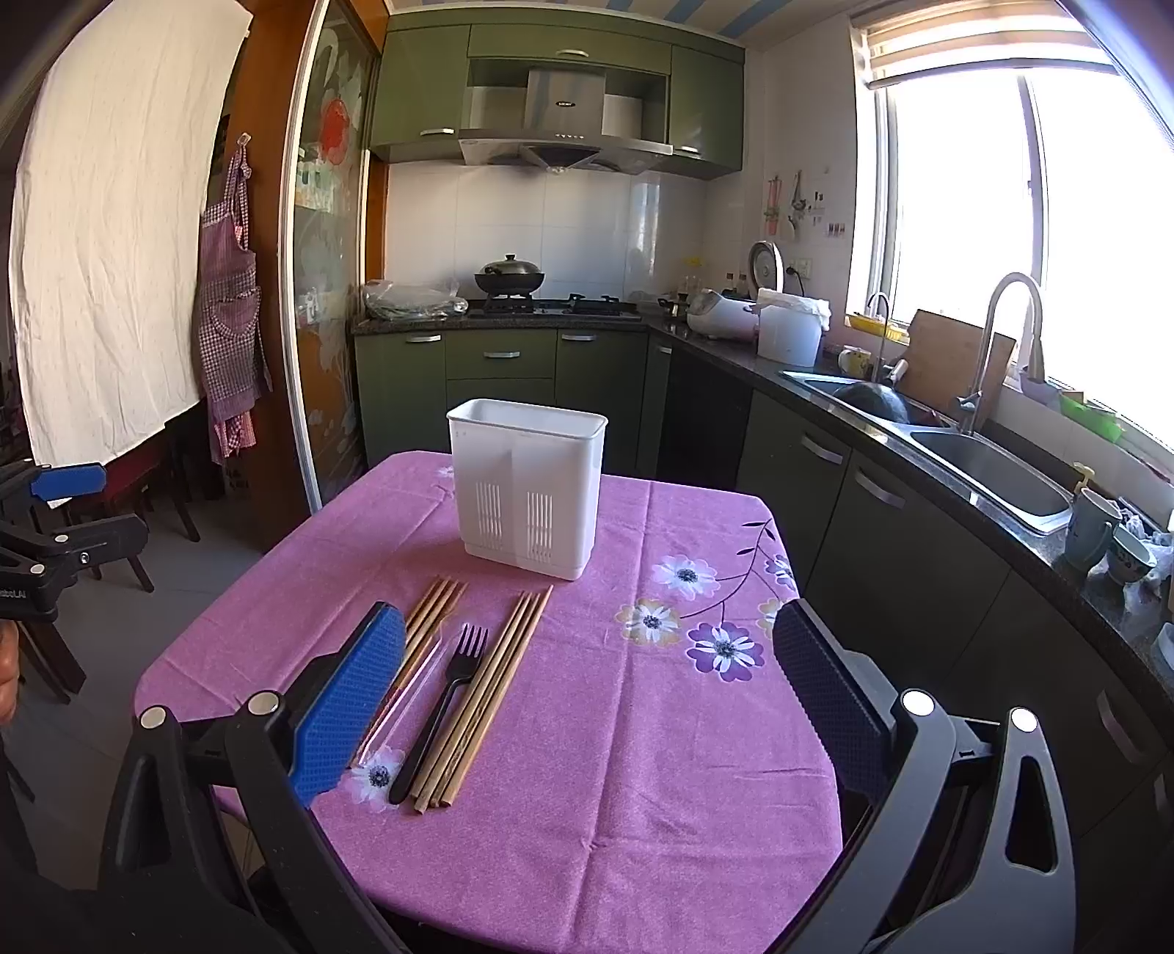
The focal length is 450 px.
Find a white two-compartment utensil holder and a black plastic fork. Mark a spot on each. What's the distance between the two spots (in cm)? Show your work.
White two-compartment utensil holder: pixel (523, 461), depth ≈ 39.7 cm
Black plastic fork: pixel (470, 647), depth ≈ 35.7 cm
Difference in the image plane ≈ 16.3 cm
Depth difference = 39.7 - 35.7 = 4.0 cm
Distance = √(difference in the image plane² + depth difference²) = √(16.3² + 4.0²) = 16.8 cm
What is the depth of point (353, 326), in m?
1.62
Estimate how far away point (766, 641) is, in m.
0.38
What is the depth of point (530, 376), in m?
1.88
